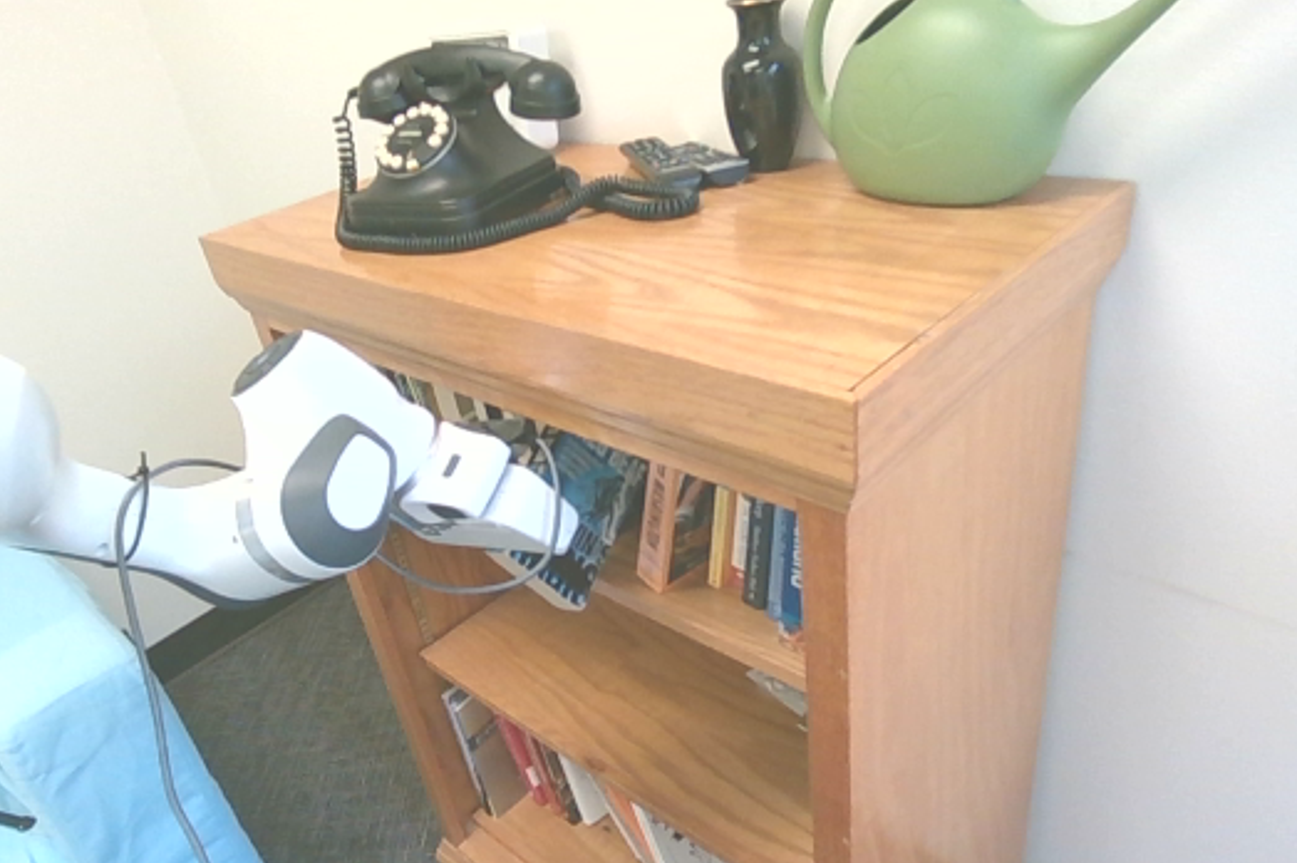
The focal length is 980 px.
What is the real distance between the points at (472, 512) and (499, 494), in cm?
2.9
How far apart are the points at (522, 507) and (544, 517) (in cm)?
2.0
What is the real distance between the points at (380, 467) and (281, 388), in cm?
8.5
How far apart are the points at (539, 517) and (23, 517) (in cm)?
34.2
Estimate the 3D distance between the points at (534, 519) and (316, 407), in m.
0.179
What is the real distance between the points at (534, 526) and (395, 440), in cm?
12.2
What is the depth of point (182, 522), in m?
0.701
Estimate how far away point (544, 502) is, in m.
0.753
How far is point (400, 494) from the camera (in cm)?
74.6
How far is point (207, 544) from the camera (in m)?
0.693
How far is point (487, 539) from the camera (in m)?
0.818
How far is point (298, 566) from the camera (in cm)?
66.0
